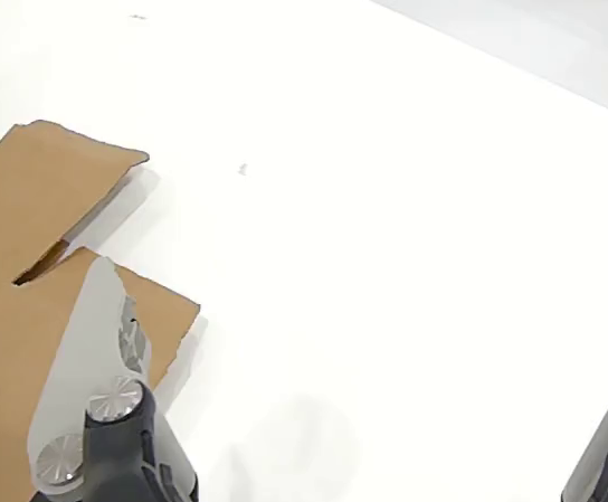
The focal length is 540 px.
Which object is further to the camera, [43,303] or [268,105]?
[268,105]

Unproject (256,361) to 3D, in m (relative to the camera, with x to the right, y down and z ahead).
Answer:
(-0.025, 0.053, 0.268)

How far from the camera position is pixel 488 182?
35.1cm

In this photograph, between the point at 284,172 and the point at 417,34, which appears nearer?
the point at 284,172

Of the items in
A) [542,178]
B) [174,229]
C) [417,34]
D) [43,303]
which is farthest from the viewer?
[417,34]

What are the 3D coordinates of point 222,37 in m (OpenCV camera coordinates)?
(-0.064, -0.153, 0.399)

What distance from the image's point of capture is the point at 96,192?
0.937ft

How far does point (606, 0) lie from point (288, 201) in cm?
224.0

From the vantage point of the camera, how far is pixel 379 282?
0.299 metres

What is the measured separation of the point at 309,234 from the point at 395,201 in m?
0.060

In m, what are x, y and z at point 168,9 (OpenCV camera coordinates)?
(-0.104, -0.176, 0.409)

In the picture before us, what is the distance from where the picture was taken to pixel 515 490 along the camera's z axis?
24.2 centimetres

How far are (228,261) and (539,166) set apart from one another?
0.228 m

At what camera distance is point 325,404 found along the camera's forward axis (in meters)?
0.259

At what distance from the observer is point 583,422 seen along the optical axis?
26.2cm

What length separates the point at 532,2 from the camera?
1.817 meters

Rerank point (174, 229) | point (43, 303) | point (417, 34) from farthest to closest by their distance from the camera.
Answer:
point (417, 34)
point (174, 229)
point (43, 303)

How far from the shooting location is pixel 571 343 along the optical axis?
28.7cm

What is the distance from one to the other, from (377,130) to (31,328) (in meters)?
0.228

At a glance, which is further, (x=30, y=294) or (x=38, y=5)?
(x=38, y=5)

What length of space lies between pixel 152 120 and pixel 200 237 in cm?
9.2

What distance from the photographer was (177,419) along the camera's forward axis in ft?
0.820

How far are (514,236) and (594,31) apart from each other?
1.899 m
